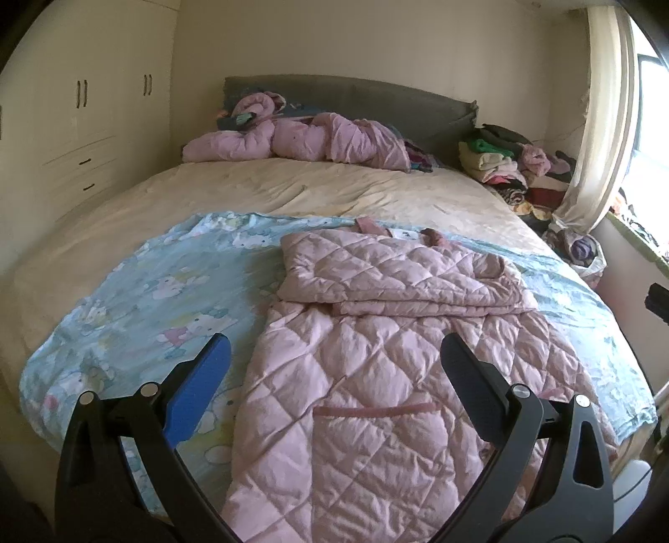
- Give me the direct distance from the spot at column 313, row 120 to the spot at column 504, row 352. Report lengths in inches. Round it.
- It comes to 61 in.
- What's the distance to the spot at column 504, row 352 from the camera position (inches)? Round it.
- 13 in or so.
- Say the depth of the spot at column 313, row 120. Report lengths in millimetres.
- Roughly 1407 mm from the viewpoint.
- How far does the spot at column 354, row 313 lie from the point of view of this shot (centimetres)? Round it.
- Around 37 cm.
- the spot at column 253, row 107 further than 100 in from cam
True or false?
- false
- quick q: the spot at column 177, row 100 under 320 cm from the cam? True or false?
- true
